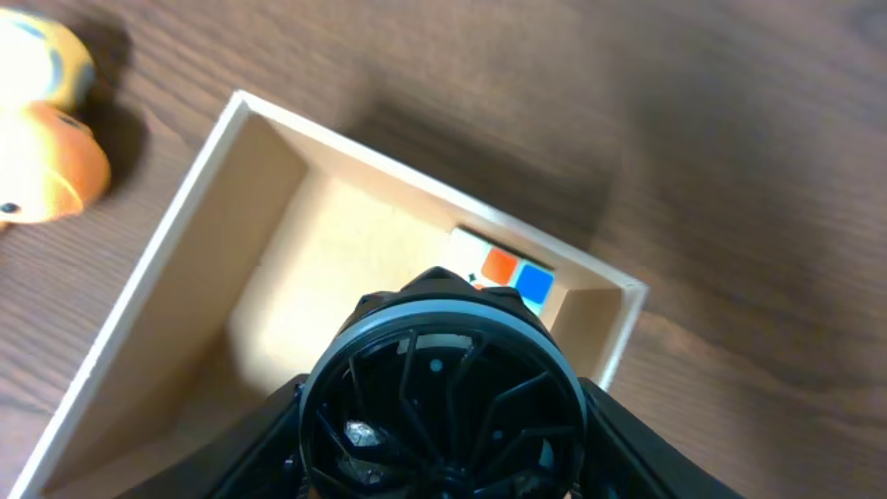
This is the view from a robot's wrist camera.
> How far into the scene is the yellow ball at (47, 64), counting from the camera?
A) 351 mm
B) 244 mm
B
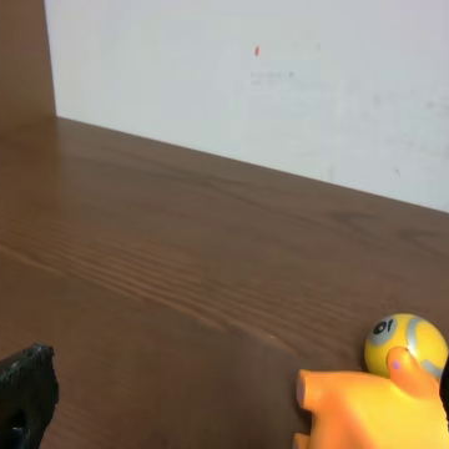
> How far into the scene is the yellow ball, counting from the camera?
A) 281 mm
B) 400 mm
A
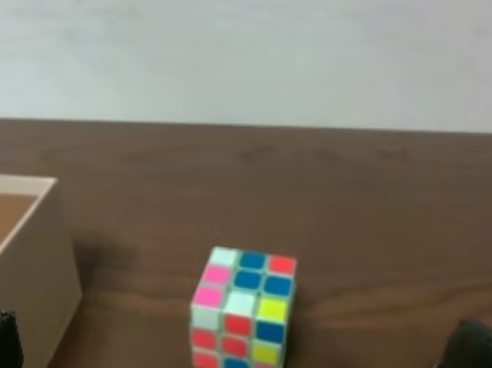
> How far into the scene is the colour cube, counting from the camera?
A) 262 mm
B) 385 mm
A
